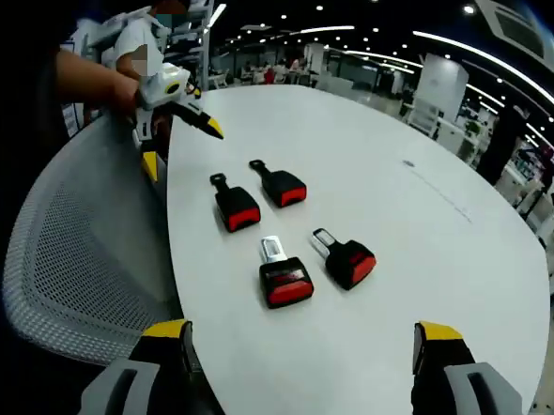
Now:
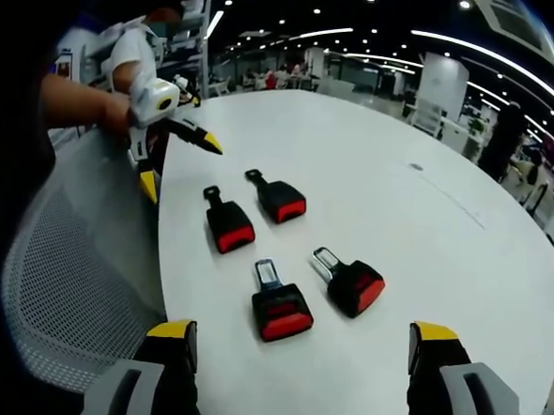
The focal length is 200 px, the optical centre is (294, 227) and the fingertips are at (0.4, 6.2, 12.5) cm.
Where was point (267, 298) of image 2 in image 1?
[272, 269]
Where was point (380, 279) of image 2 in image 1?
[372, 256]
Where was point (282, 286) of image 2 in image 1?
[286, 259]
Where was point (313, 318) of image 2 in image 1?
[313, 287]
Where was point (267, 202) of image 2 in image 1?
[270, 188]
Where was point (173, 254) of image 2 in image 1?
[182, 234]
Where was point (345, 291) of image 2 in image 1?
[340, 266]
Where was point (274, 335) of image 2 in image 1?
[279, 301]
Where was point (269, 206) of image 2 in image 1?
[272, 191]
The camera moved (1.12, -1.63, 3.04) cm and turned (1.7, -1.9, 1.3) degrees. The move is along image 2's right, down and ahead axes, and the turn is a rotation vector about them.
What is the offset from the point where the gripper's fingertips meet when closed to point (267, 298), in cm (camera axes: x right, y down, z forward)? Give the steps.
Match in image 1: (272, 269)
Lens distortion: too large to triangulate
Depth by eye ≈ 17.8 cm
Right of the camera ≈ -2.6 cm
Down from the camera ≈ 6.6 cm
Offset = (right, down, depth) - fingertips = (-2.6, 6.6, 17.8) - (0.4, 6.2, 12.5) = (-3.0, 0.4, 5.3) cm
Between the fingers? no
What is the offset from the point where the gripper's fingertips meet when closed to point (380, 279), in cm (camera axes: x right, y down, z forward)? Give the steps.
Match in image 1: (372, 256)
Lens distortion: too large to triangulate
Depth by eye ≈ 19.1 cm
Right of the camera ≈ 9.0 cm
Down from the camera ≈ 5.4 cm
Offset = (right, down, depth) - fingertips = (9.0, 5.4, 19.1) - (0.4, 6.2, 12.5) = (8.6, -0.8, 6.6) cm
Between the fingers? no
